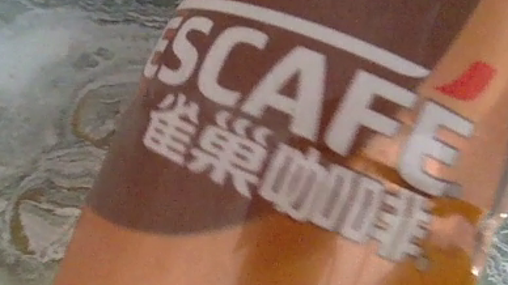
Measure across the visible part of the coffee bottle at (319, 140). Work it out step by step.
Real size ≈ 5.0 cm
Edges: (144, 67), (498, 215)
Size in the image = sqrt((498 - 144)^2 + (215 - 67)^2) = 384 px
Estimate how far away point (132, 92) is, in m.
0.106
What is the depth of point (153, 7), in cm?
10.3
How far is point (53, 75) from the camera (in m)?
0.102
